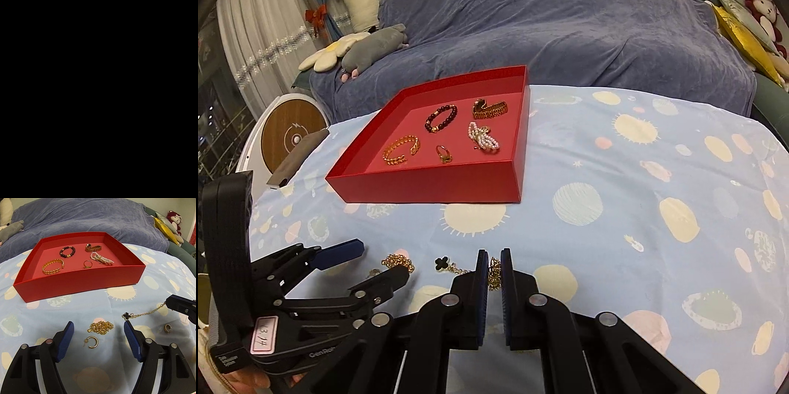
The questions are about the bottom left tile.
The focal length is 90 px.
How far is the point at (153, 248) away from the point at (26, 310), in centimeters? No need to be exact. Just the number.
114

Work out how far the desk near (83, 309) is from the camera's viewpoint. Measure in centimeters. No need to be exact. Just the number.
15

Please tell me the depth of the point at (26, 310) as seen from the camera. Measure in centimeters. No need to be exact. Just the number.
13

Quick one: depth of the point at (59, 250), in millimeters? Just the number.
271

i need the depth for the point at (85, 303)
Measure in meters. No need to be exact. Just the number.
0.15

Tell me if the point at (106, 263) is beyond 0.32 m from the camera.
no

